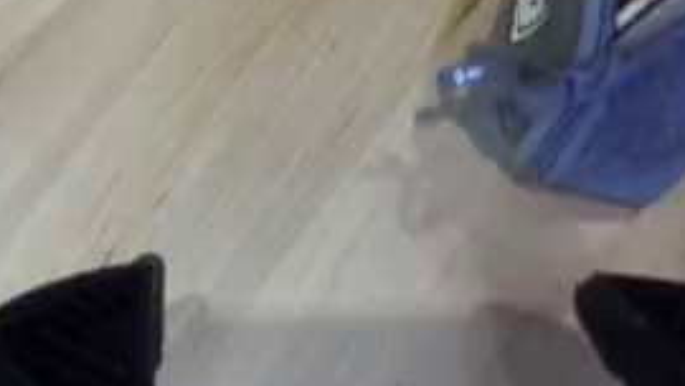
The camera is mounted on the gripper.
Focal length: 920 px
Is the spot at (465, 313) less than 20 centimetres from the camera? Nope.
is the spot at (516, 285) further away than 19 centimetres from cam Yep.
Work out how far the spot at (361, 19) is from the camera's viewpoint. Answer in centimetres. No need to be exact. 37 centimetres.
At what distance from the camera does the spot at (564, 326) appear (centimetres)? No need to be exact. 34 centimetres.
how far is it the spot at (681, 247) to the spot at (361, 19)
Answer in centimetres. No need to be exact. 14 centimetres.
Measure how far the spot at (465, 313) and the spot at (67, 34) are from each other. Answer in centimetres. No need to be exact. 19 centimetres.
Tell me the distance from the camera to the spot at (681, 247). Answer in centimetres. No need to be exact. 35 centimetres.
